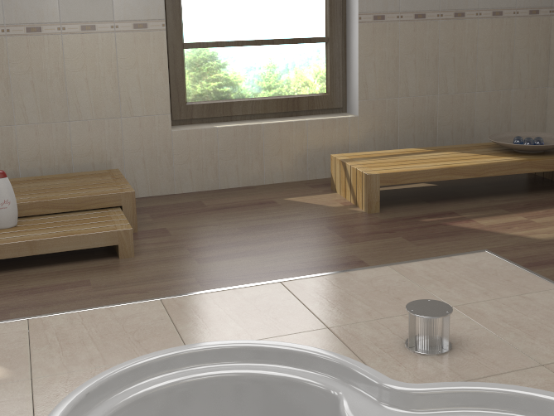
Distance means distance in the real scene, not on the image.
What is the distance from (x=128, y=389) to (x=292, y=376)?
1.70 feet

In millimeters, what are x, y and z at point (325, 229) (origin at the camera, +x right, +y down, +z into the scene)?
(244, 111, 3756)

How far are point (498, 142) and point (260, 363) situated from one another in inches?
101

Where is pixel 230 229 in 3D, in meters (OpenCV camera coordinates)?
(-0.24, 0.11, 3.81)

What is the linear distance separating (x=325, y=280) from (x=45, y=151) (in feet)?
6.76

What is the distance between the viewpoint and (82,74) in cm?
422

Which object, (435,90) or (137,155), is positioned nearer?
(137,155)

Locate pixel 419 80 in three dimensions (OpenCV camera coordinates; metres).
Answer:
(0.97, -0.86, 4.98)

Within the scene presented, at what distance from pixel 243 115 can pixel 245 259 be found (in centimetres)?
170

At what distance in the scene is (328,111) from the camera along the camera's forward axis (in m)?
5.00

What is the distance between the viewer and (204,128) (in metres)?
4.55

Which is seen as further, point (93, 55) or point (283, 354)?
point (93, 55)

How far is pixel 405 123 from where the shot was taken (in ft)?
16.5

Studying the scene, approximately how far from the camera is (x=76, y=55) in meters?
4.19

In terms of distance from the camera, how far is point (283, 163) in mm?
4784

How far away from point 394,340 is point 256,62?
2.70 metres

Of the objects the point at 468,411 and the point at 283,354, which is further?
the point at 283,354

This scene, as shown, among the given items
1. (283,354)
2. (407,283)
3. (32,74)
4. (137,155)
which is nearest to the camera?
(283,354)

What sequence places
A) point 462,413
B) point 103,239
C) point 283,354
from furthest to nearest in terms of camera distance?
point 103,239 > point 283,354 > point 462,413

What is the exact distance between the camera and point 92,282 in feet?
10.2

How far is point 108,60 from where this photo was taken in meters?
4.25

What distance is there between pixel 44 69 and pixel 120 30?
49 cm

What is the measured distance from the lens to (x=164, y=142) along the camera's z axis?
448cm
